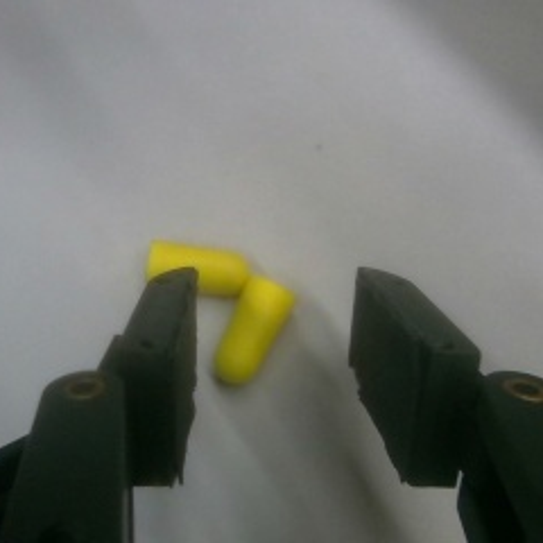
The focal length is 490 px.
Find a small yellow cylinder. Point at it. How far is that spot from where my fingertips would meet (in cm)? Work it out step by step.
Where the fingertips would meet: pixel (268, 300), depth: about 11.2 cm
Small yellow cylinder: pixel (265, 304), depth: about 11.6 cm
Forward = object depth - fingertip depth = 11.6 - 11.2 = 0.4 cm
Right of the fingertips: about 0.0 cm
Down from the fingertips: about 0.1 cm
Distance = sqrt(forward^2 + right^2 + down^2) = sqrt(0.4^2 + 0.0^2 + 0.1^2) = 0.4 cm
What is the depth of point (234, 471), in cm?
10.9
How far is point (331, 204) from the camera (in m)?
0.13
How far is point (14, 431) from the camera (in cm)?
11.5
